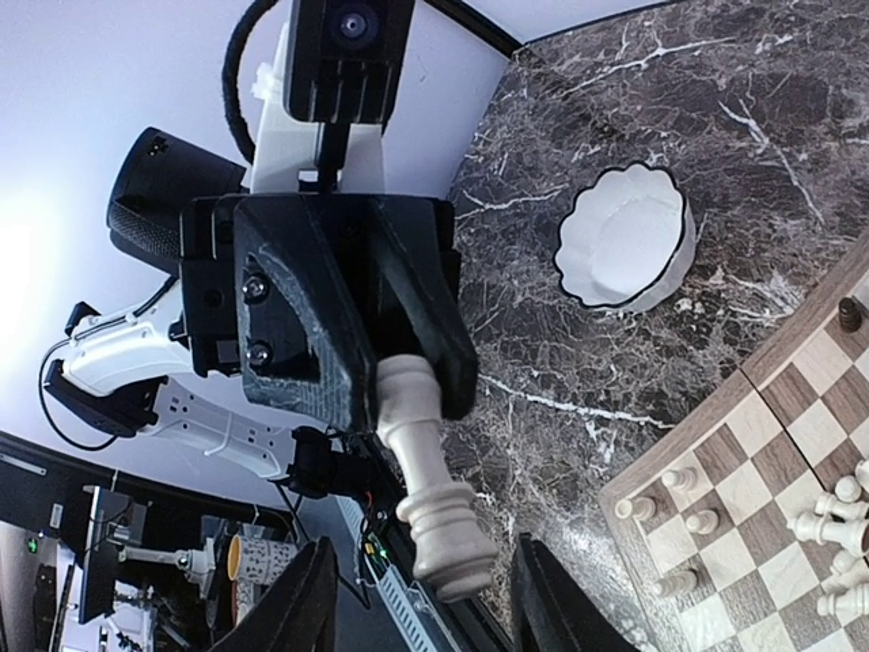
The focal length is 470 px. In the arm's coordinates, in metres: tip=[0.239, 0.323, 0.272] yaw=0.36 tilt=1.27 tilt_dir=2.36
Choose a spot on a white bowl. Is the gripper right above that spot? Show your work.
White bowl: pixel (629, 234)
Going straight down, the gripper lands at: (745, 548)
Error right in the picture: about -0.023 m
Error up in the picture: about 0.283 m
Picture right, in the arm's axes = (cos(yaw), sin(yaw)) = (cos(0.36), sin(0.36)) = (0.936, 0.352)
Picture up, in the arm's axes = (-sin(yaw), cos(yaw)) = (-0.352, 0.936)
Move = error right * picture right + error up * picture up = -0.023 * (0.936, 0.352) + 0.283 * (-0.352, 0.936) = (-0.121, 0.257) m
New position = tip + move = (0.239, 0.323) + (-0.121, 0.257) = (0.118, 0.580) m
Distance to move = sqrt((-0.121)^2 + 0.257^2) = 0.284 m
Lined up (within 0.02 m)? 0.284 >= 0.02, so no
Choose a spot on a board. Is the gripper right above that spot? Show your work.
Board: pixel (770, 442)
Going straight down, the gripper lands at: (745, 548)
Error right in the picture: about 0.032 m
Error up in the picture: about 0.059 m
Picture right, in the arm's axes = (cos(yaw), sin(yaw)) = (cos(0.36), sin(0.36)) = (0.936, 0.352)
Picture up, in the arm's axes = (-sin(yaw), cos(yaw)) = (-0.352, 0.936)
Move = error right * picture right + error up * picture up = 0.032 * (0.936, 0.352) + 0.059 * (-0.352, 0.936) = (0.009, 0.066) m
New position = tip + move = (0.239, 0.323) + (0.009, 0.066) = (0.248, 0.389) m
Distance to move = sqrt(0.009^2 + 0.066^2) = 0.067 m
Lined up (within 0.02 m)? 0.067 >= 0.02, so no
